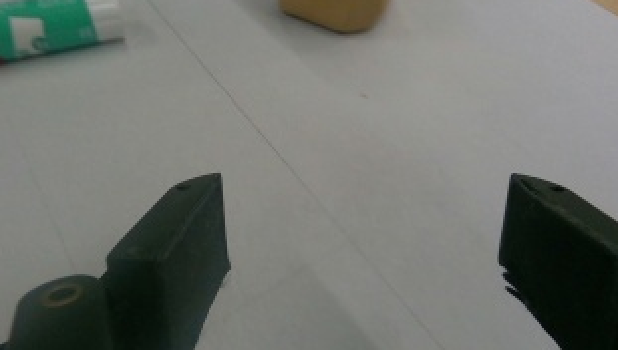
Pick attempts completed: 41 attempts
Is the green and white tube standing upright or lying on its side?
It is lying on its side.

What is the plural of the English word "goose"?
The plural of "goose" is "geese".

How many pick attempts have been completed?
41 pick attempts have been completed.

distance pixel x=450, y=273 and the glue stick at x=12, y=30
around 223mm

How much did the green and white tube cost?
The photo can't show what the green and white tube cost.

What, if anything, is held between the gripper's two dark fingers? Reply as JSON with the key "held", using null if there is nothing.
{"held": null}

